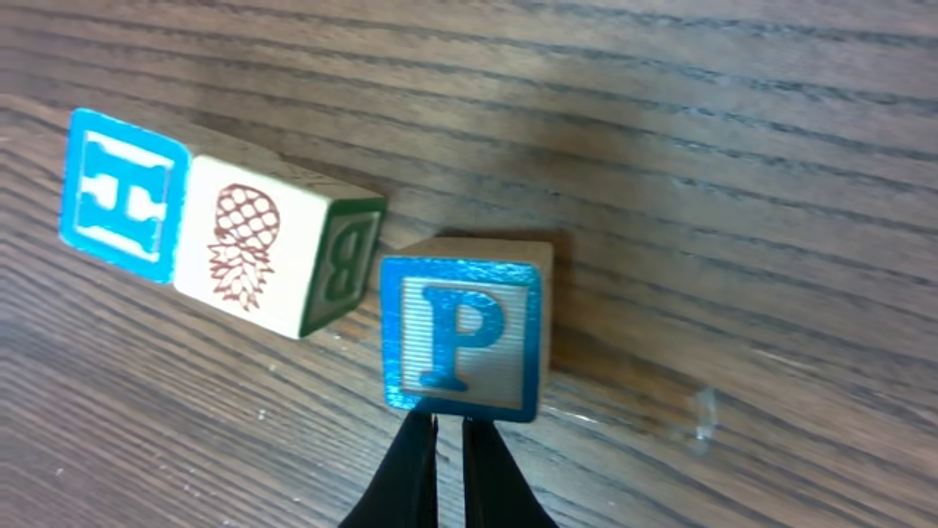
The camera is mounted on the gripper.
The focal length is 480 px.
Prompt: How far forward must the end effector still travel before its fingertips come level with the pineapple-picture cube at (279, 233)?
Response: around 0.013 m

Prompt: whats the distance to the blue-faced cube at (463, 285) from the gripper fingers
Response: around 0.033 m

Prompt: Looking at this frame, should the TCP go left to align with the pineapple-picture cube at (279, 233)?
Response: yes

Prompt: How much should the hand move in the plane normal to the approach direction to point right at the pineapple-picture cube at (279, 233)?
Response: left 0.036 m, up 0.038 m

